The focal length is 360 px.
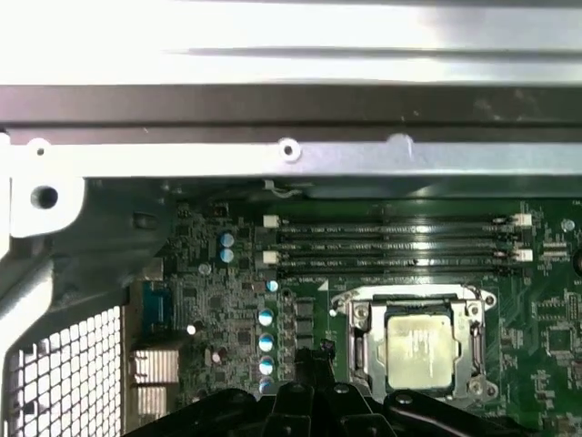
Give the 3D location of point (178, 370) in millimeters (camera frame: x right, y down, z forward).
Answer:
(-60, 80, 194)

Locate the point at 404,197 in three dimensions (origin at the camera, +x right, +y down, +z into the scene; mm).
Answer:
(71, -16, 225)

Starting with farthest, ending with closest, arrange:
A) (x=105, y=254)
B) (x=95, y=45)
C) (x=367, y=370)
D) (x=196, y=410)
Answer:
(x=367, y=370)
(x=105, y=254)
(x=196, y=410)
(x=95, y=45)

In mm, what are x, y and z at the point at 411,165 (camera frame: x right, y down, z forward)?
(25, -12, 75)

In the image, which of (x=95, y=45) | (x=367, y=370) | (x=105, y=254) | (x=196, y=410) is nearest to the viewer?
(x=95, y=45)

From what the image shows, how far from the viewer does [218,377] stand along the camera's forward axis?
0.725ft

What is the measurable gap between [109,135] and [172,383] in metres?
0.169

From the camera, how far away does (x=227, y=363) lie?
0.222 metres

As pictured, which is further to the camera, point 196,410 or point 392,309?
point 392,309

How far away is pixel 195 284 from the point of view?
0.732 feet

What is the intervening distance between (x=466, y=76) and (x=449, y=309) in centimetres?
17.7

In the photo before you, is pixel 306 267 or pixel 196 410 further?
pixel 306 267

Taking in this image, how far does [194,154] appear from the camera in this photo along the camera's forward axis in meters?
0.074

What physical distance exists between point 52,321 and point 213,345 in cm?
10.9

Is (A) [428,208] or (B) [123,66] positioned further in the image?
(A) [428,208]

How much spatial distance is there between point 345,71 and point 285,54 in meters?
0.013

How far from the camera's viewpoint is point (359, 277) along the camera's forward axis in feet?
0.737

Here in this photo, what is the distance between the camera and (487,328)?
22.6cm

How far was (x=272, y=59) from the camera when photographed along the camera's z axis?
7.4 cm

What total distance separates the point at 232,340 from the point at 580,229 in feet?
0.766

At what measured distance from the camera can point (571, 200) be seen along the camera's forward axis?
0.230 metres

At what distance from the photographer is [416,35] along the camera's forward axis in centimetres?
7.4

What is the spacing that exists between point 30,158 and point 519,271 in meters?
0.242
